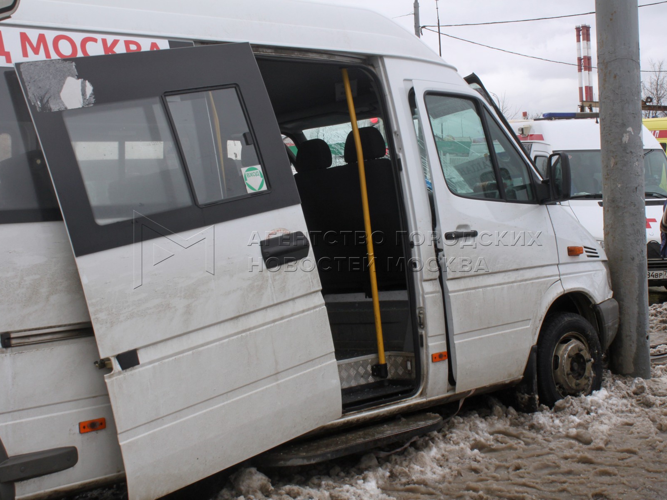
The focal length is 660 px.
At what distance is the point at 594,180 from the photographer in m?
9.60

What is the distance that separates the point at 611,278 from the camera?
5.25 metres

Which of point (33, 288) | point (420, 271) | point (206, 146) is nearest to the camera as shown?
point (33, 288)

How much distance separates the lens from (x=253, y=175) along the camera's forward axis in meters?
3.10

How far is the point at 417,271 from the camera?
3.83 metres

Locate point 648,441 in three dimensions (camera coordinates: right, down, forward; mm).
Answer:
(1911, 1160, 4018)

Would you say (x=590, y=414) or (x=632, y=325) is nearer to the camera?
(x=590, y=414)

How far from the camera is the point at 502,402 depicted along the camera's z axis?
4.68 m

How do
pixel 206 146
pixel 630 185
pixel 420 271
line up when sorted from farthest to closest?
pixel 630 185 → pixel 420 271 → pixel 206 146

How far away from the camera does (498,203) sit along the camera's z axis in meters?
4.24

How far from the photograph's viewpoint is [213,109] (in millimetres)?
3039

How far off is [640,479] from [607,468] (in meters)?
0.17

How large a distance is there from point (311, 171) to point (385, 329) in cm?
130

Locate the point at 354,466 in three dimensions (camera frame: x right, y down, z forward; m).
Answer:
(0.12, 1.21, 3.72)

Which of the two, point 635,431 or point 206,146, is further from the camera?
point 635,431

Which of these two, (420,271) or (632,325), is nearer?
(420,271)

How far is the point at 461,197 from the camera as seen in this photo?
4.03 metres

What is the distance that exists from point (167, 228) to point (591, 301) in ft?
10.9

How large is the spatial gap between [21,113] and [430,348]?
2.44 m

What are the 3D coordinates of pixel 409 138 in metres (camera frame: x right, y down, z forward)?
(0.45, -0.65, 3.90)

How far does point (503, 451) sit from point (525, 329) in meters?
0.80

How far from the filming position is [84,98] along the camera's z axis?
8.73ft

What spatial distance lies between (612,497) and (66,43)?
3.31 m
